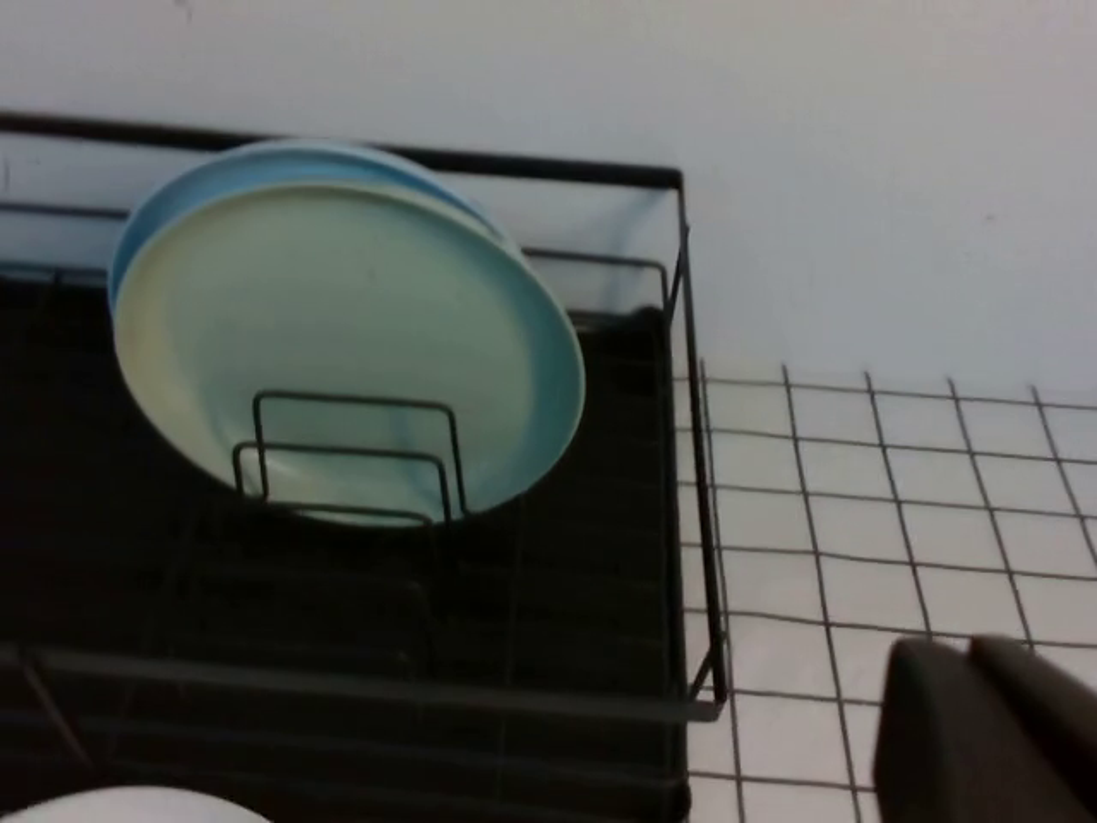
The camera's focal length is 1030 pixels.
(1) Teleop here, how wide is the plate at pixel x=340, y=290 so I can set the jaws? Report lengths in centimeters.
Solution: 19.1
